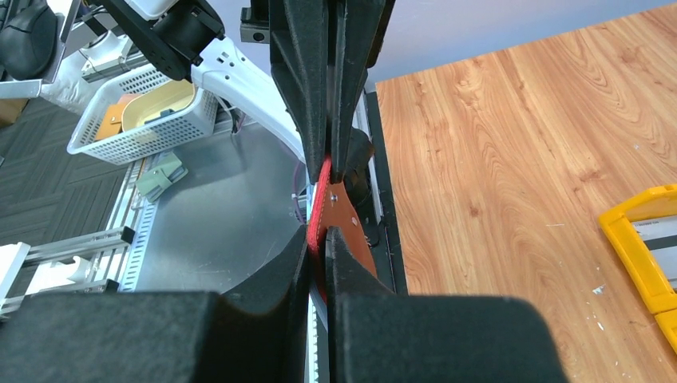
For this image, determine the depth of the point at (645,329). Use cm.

37.7

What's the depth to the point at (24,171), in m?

2.697

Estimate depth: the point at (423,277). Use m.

0.481

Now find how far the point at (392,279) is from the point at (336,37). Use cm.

41.0

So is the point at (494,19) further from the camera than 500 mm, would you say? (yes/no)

Yes

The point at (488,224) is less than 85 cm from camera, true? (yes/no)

Yes

